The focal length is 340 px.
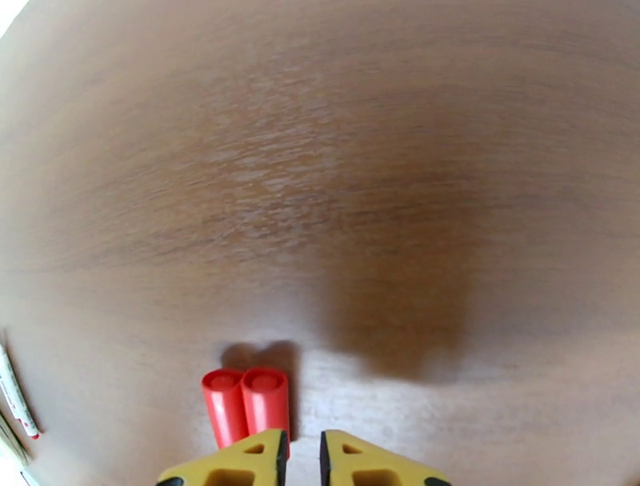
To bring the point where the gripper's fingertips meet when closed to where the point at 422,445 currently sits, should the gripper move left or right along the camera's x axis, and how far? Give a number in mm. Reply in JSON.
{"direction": "right", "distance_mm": 39}

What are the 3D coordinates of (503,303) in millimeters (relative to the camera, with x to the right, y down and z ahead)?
(59, 11, 91)

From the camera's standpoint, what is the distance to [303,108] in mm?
95

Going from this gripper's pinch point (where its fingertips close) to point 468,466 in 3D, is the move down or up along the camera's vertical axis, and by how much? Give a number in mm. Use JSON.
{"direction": "down", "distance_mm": 32}

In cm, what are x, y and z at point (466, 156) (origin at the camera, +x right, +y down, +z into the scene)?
(4.4, -3.2, 8.6)

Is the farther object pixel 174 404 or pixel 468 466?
pixel 174 404

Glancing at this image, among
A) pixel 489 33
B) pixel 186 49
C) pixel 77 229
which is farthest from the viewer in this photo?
pixel 77 229

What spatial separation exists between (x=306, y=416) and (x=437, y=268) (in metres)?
0.07

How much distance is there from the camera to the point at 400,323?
0.10 metres

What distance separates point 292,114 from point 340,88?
0.056 feet

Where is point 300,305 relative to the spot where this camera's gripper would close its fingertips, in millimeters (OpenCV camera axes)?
(-6, -36, 20)

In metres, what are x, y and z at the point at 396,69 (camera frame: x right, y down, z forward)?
(0.025, -0.058, 0.085)

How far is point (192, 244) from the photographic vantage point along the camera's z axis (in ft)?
0.38

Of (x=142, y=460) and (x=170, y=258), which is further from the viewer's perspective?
(x=142, y=460)

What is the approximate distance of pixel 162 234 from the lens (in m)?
0.12

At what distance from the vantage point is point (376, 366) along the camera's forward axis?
0.353 ft

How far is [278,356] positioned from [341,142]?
7.5 cm

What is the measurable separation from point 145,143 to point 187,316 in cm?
7.1

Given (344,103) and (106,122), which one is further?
(106,122)

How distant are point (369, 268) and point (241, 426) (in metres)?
0.07

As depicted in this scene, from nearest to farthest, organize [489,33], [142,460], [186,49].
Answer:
1. [489,33]
2. [186,49]
3. [142,460]

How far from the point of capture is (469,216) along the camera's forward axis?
89mm

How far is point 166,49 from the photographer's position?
103 mm

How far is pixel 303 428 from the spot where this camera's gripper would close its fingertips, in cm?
3.5

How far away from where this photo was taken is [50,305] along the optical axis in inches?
6.31

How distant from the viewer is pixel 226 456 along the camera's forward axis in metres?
0.07

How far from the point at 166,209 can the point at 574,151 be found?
143mm
